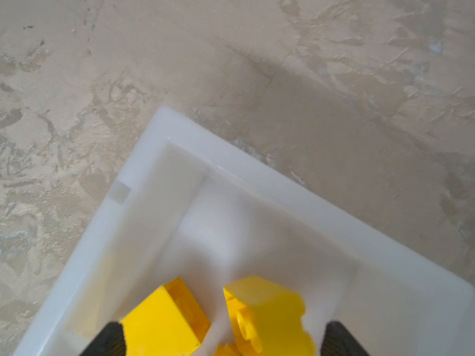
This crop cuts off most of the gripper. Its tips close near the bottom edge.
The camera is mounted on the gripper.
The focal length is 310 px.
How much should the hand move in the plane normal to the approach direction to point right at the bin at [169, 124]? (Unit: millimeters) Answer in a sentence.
Aligning the claw with the bin at [169, 124] in the gripper frame takes 21 mm left and 49 mm up.
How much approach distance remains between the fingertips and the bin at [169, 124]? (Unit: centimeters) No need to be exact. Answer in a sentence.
The forward offset of the bin at [169, 124] from the gripper's fingertips along the gripper's pointing direction is 5 cm.
